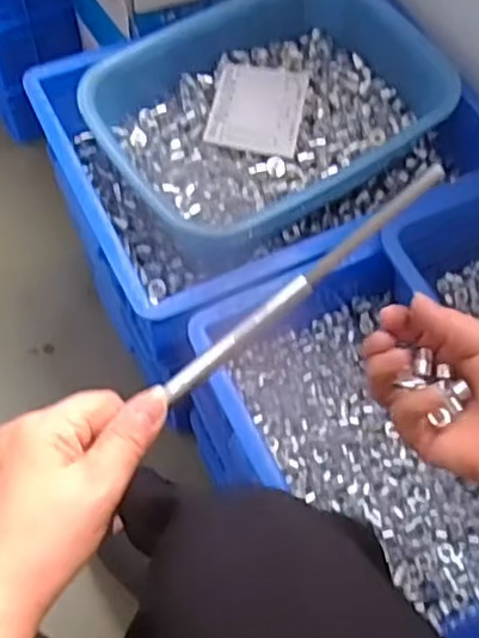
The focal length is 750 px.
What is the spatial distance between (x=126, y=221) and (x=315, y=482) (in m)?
0.313

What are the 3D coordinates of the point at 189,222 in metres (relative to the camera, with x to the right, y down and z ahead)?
(-0.045, -0.087, 0.676)

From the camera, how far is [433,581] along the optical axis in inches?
23.32

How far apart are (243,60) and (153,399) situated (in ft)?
1.721

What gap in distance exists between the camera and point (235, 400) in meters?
0.595

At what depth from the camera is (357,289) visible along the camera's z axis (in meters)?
0.719

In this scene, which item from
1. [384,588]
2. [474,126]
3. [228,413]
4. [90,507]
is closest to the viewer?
[90,507]

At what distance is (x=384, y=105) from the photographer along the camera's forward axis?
79.0cm

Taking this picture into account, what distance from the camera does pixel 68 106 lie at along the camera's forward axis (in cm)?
71.6

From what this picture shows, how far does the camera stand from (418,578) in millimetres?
595

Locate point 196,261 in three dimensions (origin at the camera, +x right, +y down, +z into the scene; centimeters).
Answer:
(-4.2, -5.6, 73.0)

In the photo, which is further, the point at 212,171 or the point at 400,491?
the point at 212,171

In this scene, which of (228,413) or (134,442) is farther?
(228,413)

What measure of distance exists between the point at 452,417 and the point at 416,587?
8.10 inches

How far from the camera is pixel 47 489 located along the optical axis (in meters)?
0.354

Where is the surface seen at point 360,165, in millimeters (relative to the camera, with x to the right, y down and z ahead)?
(115, -146, 706)

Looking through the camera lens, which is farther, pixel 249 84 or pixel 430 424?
pixel 249 84

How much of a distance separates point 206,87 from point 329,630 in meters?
0.574

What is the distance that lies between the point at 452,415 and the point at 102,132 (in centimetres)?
41.3

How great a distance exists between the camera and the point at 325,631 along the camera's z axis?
0.388 metres

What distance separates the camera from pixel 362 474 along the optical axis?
0.656m

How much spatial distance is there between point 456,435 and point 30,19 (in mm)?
761

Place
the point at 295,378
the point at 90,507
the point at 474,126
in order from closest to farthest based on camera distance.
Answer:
the point at 90,507 → the point at 295,378 → the point at 474,126
